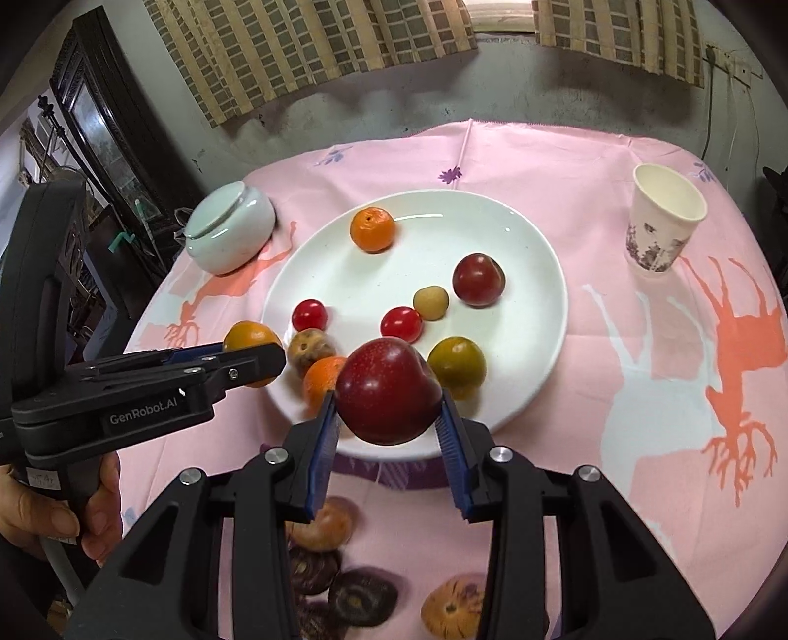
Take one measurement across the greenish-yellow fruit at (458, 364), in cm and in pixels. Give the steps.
True size ≈ 3.8 cm
Endpoints: (437, 344), (480, 385)
Size in the image = √((480 - 437)² + (385 - 344)²) = 59 px
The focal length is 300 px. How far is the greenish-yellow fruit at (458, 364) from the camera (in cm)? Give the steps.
Depth = focal length · true size / size in the image = 300 · 3.8 / 59 = 19.3 cm
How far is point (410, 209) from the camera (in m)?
0.298
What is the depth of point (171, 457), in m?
0.245
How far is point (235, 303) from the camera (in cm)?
33.4
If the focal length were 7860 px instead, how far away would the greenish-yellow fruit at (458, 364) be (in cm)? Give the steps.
Depth = focal length · true size / size in the image = 7860 · 3.8 / 59 = 506.2 cm
